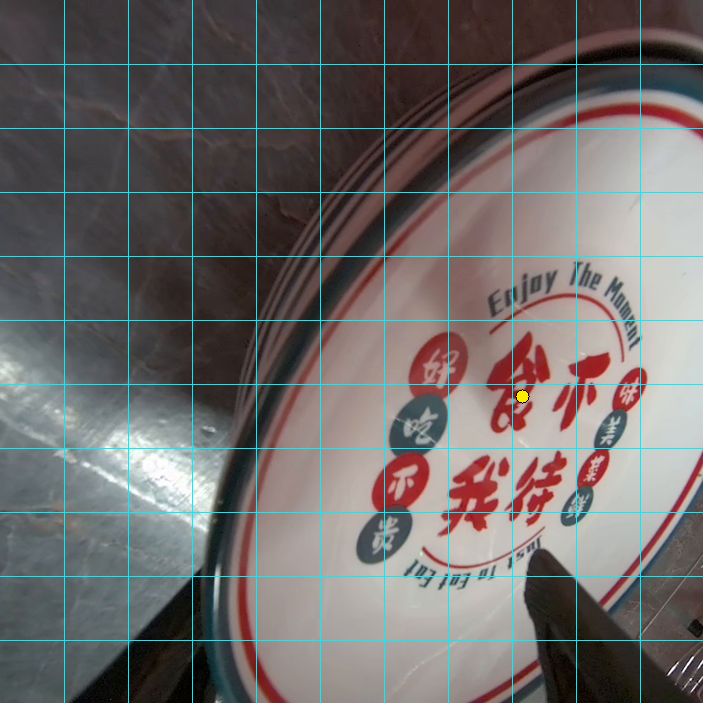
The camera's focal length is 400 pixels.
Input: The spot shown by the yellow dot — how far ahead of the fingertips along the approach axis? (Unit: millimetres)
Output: 45 mm
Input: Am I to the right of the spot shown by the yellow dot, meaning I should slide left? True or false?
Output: false
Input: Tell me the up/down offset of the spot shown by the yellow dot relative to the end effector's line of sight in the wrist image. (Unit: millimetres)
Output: up 17 mm
